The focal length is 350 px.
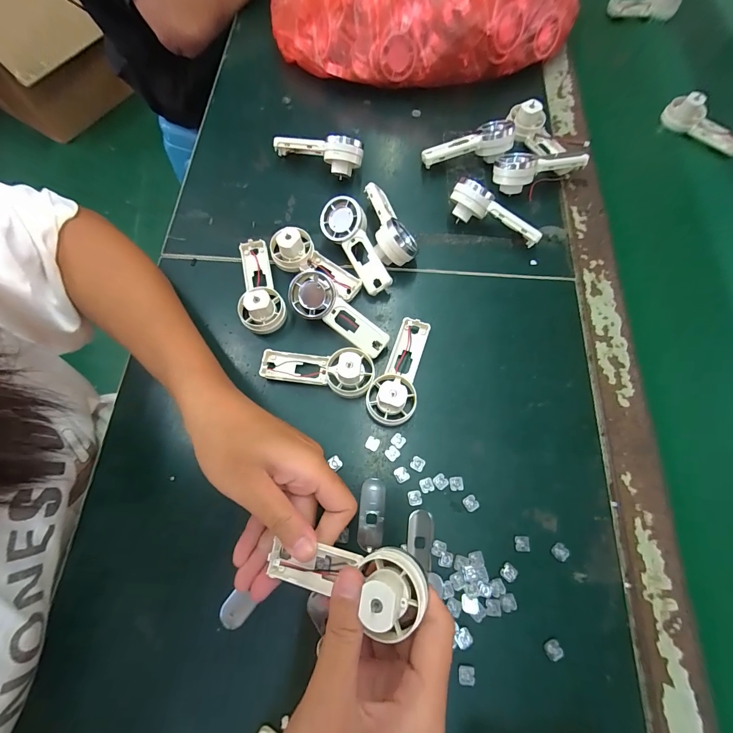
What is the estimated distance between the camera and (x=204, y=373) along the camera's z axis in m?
0.230

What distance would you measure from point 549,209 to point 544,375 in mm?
181

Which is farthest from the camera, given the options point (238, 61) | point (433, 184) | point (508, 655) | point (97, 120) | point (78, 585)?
point (97, 120)

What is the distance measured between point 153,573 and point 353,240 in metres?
0.330

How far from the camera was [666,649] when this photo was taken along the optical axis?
0.230 m

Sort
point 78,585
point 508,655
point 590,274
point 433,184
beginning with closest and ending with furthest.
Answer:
point 508,655 → point 78,585 → point 590,274 → point 433,184

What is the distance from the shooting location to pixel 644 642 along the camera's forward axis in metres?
0.233

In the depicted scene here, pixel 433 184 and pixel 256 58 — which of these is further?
pixel 256 58

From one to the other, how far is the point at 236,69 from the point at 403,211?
29.1cm

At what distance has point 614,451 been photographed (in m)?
0.275

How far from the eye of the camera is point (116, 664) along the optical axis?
0.817 feet

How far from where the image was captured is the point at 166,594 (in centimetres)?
28.3

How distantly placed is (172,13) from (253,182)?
0.913ft

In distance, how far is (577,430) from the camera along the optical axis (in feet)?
0.920

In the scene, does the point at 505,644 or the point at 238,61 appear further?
the point at 238,61

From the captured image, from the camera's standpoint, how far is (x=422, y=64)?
37.6 centimetres

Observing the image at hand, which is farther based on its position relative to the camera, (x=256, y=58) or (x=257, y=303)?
(x=256, y=58)

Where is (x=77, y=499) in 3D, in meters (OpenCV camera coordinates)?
(-0.236, 0.109, 0.285)

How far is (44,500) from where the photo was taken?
23.4 centimetres

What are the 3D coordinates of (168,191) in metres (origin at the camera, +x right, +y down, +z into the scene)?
(-0.814, -0.721, 1.430)

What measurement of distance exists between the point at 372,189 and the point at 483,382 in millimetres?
211

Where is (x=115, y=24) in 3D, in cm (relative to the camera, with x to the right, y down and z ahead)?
(-38.7, -52.9, 53.7)

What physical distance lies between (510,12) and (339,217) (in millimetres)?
280
